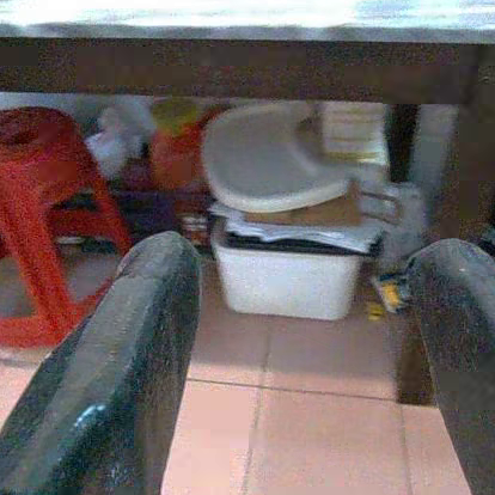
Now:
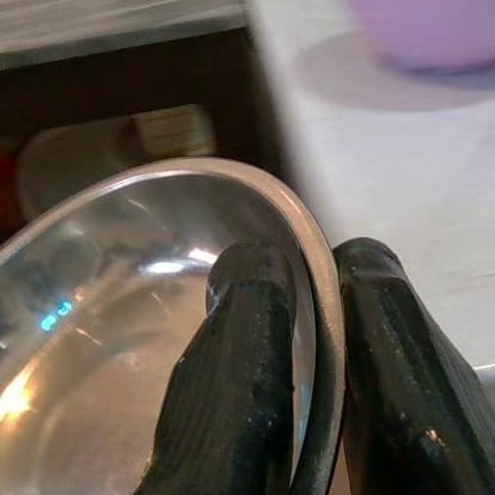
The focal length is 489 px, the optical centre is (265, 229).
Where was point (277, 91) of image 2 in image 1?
out of view
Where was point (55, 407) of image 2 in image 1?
out of view
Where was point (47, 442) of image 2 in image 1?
out of view
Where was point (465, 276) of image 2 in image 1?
out of view
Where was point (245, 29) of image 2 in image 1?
out of view
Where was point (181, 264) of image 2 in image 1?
out of view
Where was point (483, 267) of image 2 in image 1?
out of view
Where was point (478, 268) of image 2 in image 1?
out of view
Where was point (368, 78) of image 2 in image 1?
out of view
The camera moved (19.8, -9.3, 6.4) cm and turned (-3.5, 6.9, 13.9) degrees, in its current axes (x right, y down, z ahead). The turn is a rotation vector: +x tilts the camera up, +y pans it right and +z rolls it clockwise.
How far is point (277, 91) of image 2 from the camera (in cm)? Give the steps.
In image 1: out of view, so can't triangulate
Depth by eye: about 29.3 cm
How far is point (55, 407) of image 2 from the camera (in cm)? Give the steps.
In image 1: out of view, so can't triangulate
Depth by eye: about 15.3 cm
